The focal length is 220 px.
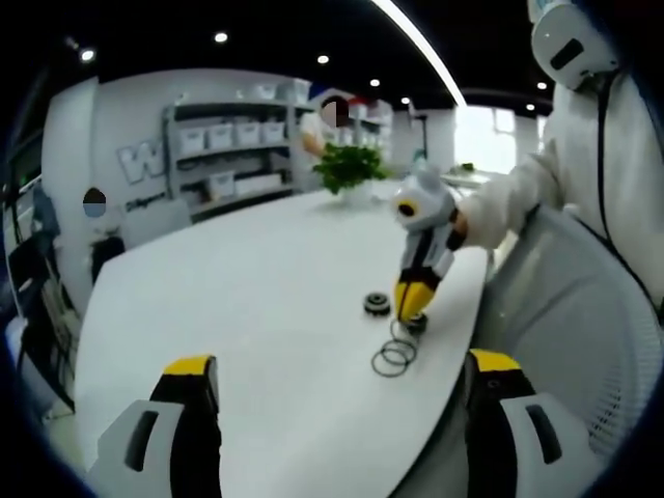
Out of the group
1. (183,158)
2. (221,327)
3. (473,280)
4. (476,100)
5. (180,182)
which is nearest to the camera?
(221,327)

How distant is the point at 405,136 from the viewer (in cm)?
447.8

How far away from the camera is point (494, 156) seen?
3.56 metres

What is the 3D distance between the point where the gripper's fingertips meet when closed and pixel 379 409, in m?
0.12

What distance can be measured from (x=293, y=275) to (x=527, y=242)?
0.46 meters

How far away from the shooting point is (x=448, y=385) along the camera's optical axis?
0.635 ft

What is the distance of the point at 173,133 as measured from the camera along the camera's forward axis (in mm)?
1401

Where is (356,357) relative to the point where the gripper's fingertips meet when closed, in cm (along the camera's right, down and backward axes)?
(2.0, 6.8, -13.5)

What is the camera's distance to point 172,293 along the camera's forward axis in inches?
15.36

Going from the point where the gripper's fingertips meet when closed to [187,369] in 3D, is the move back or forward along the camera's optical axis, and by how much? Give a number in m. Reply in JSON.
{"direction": "back", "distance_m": 0.042}

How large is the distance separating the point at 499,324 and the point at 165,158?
2.94m

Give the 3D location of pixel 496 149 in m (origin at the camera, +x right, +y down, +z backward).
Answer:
(3.437, -2.249, -3.479)

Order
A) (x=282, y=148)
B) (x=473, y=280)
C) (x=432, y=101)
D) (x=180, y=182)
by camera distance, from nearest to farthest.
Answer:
(x=473, y=280)
(x=180, y=182)
(x=282, y=148)
(x=432, y=101)

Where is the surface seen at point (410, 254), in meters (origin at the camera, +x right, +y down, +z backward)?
(0.099, 0.001, -0.289)

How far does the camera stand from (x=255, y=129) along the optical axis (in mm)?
2015

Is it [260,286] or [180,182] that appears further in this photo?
[180,182]

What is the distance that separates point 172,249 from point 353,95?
4.33 metres

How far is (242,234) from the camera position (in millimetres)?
730

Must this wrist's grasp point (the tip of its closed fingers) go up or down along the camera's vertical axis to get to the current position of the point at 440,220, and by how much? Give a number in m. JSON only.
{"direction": "up", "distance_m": 0.101}

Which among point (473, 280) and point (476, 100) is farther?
point (476, 100)

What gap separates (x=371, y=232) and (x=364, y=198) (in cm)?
39.0

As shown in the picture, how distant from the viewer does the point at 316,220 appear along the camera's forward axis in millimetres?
825

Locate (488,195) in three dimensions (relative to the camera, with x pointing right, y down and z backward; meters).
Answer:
(0.232, -0.090, -0.275)

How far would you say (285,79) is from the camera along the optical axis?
256.0cm

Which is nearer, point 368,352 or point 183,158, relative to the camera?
point 368,352

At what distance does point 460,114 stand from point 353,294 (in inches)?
214.29

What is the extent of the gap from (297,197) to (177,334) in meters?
1.19
